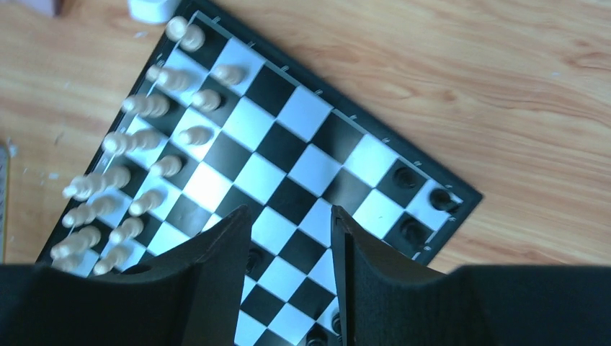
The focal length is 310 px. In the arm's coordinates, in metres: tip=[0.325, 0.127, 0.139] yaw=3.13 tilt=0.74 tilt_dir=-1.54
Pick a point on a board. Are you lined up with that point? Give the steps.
Board: at (300, 154)
Going straight down, the gripper lands at: (300, 178)
Error right in the image ≈ -0.001 m
Error up in the image ≈ 0.019 m
Image right, in the arm's axes = (cos(yaw), sin(yaw)) = (cos(3.13), sin(3.13)) = (-1.000, 0.012)
Image up, in the arm's axes = (-sin(yaw), cos(yaw)) = (-0.012, -1.000)
Move = error right * image right + error up * image up = -0.001 * (-1.000, 0.012) + 0.019 * (-0.012, -1.000) = (0.001, -0.019) m
Target = tip + move = (0.325, 0.127) + (0.001, -0.019) = (0.326, 0.108) m
Distance to move = sqrt(0.001^2 + (-0.019)^2) = 0.019 m
Lined up (within 0.02 m)? 0.019 < 0.02, so yes
